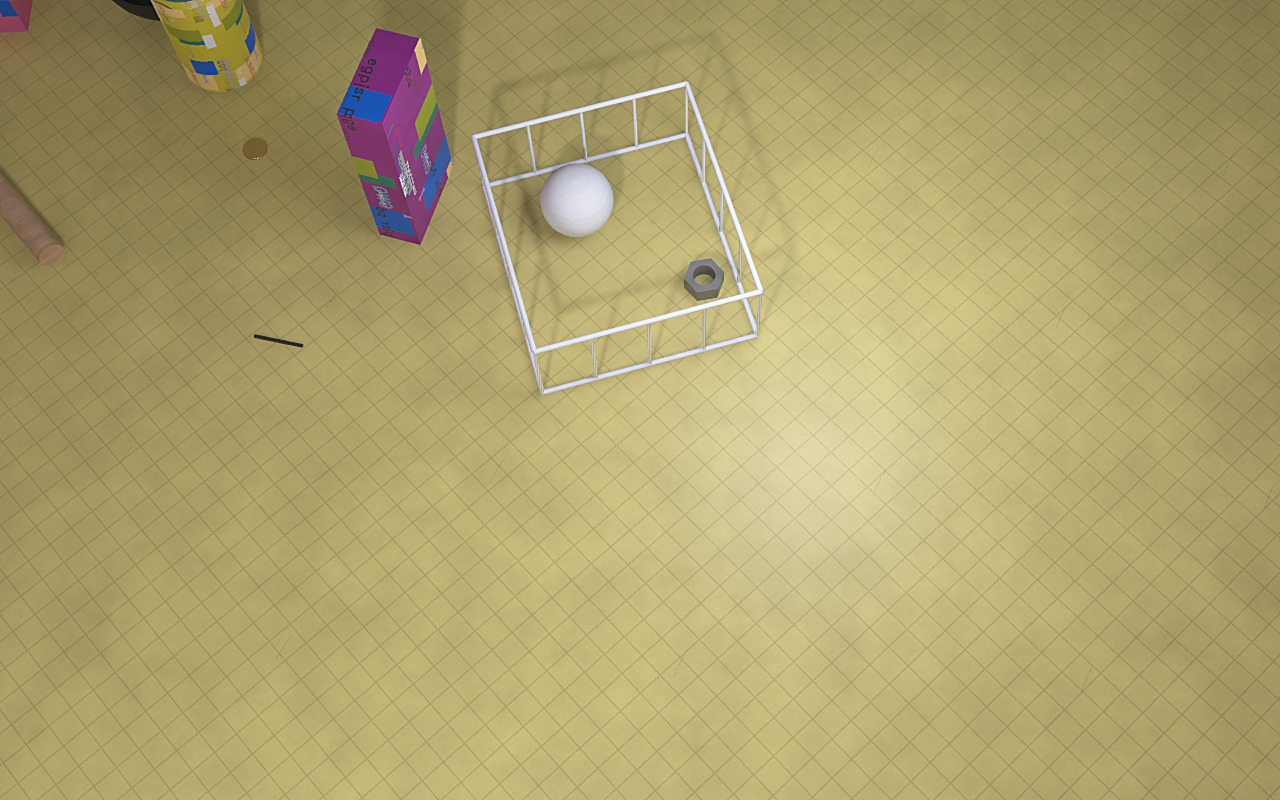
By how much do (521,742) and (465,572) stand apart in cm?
15.2

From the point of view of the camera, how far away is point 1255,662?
1.261 metres

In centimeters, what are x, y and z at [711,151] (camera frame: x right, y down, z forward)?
(6.3, -21.9, 137.4)

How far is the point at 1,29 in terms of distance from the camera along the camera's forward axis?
155.4 cm

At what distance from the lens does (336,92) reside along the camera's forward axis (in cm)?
151.7

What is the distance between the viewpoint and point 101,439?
4.502 ft

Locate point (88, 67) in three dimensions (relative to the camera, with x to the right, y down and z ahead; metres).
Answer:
(-0.544, -0.328, 1.538)

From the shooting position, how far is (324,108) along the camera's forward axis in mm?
1510

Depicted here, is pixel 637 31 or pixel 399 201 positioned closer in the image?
pixel 399 201

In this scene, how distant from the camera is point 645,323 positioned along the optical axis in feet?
4.288

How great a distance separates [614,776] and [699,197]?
21.25 inches

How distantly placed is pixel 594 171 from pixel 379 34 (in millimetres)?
226

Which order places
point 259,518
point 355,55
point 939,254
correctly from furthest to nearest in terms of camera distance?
point 355,55, point 939,254, point 259,518

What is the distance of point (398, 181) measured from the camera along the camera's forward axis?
1345mm

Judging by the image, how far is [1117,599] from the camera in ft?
4.219

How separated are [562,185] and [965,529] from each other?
46.2cm
